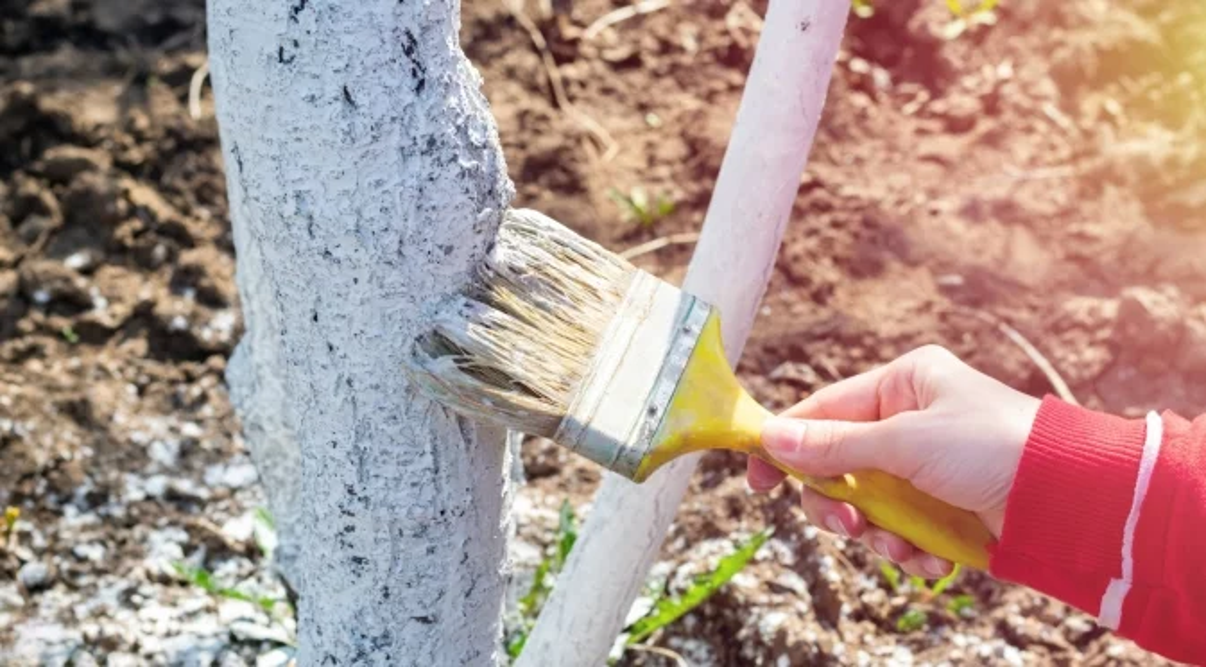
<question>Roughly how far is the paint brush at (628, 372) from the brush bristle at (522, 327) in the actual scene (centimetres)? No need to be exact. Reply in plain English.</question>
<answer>The straight-line distance between the paint brush at (628, 372) and the brush bristle at (522, 327) is 5 centimetres.</answer>
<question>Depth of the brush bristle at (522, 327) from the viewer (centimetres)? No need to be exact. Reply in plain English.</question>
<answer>The brush bristle at (522, 327) has a depth from the camera of 80 centimetres.</answer>
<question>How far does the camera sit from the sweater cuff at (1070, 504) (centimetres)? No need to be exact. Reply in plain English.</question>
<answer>The estimated depth of the sweater cuff at (1070, 504) from the camera is 83 centimetres.</answer>
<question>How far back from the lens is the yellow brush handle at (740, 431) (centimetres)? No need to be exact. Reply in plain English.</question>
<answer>From where the picture was taken, the yellow brush handle at (740, 431) is about 83 centimetres away.</answer>
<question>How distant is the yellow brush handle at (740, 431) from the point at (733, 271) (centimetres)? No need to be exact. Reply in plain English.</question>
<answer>The distance of the point at (733, 271) from the yellow brush handle at (740, 431) is about 9 centimetres.</answer>
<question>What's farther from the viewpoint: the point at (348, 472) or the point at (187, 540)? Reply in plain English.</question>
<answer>Between the point at (348, 472) and the point at (187, 540), the one lying at greater depth is the point at (187, 540).</answer>
